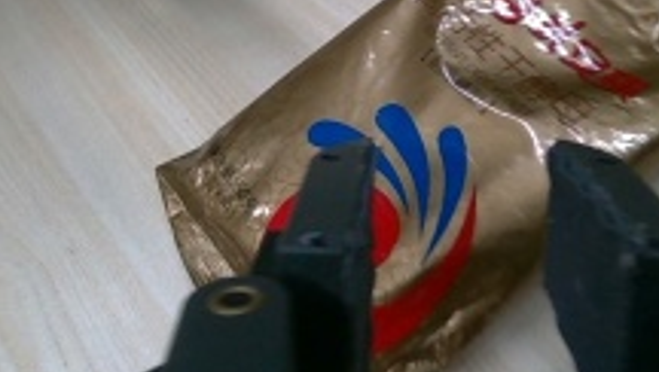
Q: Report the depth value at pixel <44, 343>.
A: about 190 mm
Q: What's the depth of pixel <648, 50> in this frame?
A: about 146 mm
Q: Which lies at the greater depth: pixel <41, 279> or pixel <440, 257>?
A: pixel <41, 279>
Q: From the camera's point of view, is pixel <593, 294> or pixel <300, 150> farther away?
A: pixel <300, 150>
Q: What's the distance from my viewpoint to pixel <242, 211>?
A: about 167 mm
